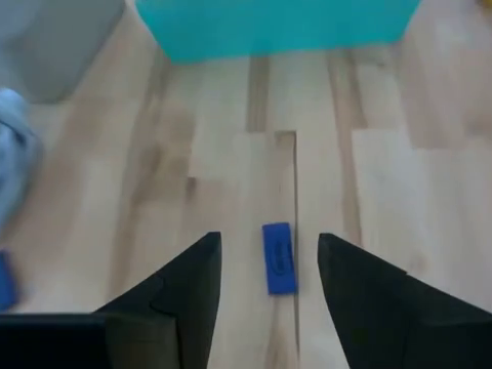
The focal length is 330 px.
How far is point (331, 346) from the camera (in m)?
0.188
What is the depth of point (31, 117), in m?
0.335
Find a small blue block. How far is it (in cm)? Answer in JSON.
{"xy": [279, 254], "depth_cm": 21.8}
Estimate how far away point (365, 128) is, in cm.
26.4
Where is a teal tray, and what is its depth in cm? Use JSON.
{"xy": [203, 30], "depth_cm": 31.0}
